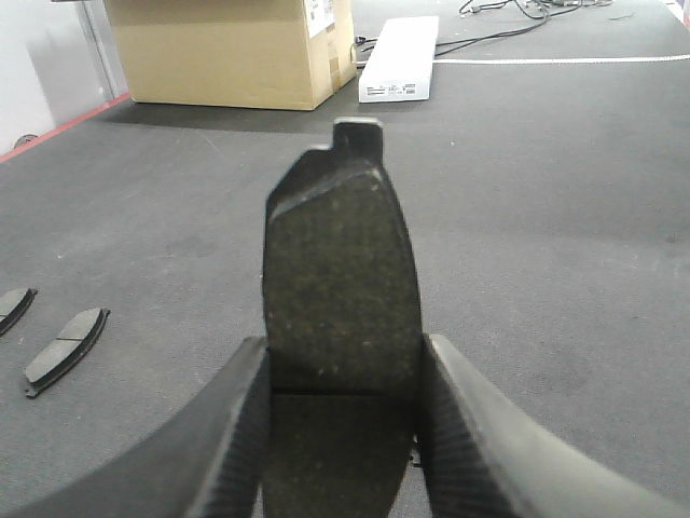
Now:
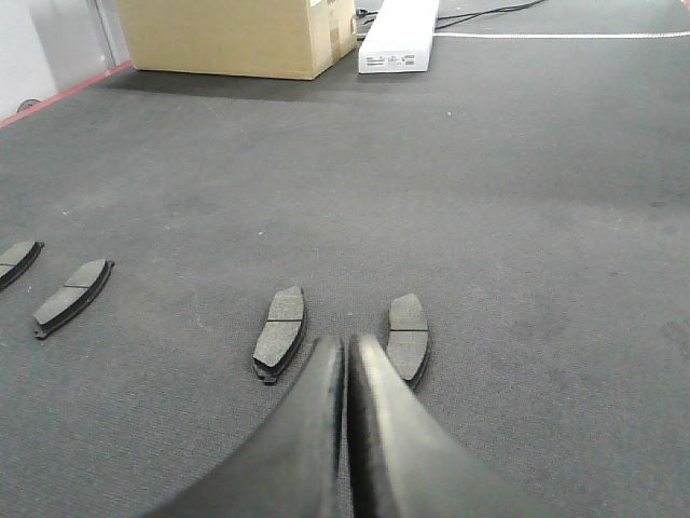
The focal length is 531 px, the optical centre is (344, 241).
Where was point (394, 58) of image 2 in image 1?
[394, 87]
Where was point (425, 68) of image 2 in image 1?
[426, 96]
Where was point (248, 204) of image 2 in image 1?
[249, 244]
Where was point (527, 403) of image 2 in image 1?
hidden
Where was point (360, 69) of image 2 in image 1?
[361, 99]
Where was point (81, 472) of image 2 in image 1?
out of view
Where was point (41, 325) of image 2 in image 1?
[32, 383]
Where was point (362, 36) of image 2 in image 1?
[362, 64]
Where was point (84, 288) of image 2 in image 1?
[77, 341]
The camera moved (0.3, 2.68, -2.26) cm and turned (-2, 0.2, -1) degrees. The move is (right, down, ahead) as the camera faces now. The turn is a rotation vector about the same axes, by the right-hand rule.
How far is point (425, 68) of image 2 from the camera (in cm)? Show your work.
In image 1: (426, 96)
Lens distortion: small
Without the rotation = (426, 96) rotated by (2, -0.2, 1) degrees = (428, 77)
Disparity in y = 77 − 68 = 9 px, too small to triangulate
Depth by eye ≈ 107.3 cm
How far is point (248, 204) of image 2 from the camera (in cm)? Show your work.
In image 1: (249, 244)
Lens distortion: small
Without the rotation = (249, 244) rotated by (2, -0.2, 1) degrees = (247, 224)
Disparity in y = 224 − 204 = 20 px
Pixels from centre = 224 − 241 = -17 px
Depth = (focal length × move down − pixels from centre × move ahead) / disparity = (531 × 2.68 − (-17) × (-2.26)) / 20 = (1423.08 − 38.42) / 20 = 1384.66 / 20 = 69.2 cm
